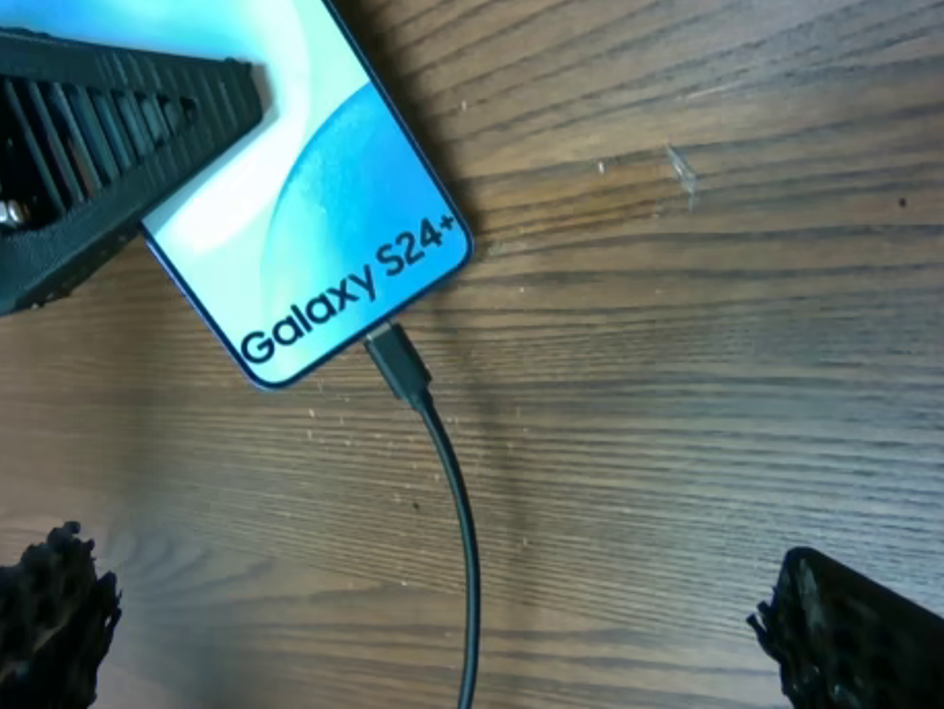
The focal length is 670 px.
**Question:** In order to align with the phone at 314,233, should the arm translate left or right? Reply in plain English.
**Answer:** In this image, the phone at 314,233 sits on the gripper's left.

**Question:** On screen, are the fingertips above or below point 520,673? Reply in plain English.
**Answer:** In the image, the fingertips are above point 520,673.

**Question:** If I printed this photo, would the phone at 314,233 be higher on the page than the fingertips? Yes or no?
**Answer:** Yes.

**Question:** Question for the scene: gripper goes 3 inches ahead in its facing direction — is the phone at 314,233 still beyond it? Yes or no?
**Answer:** yes

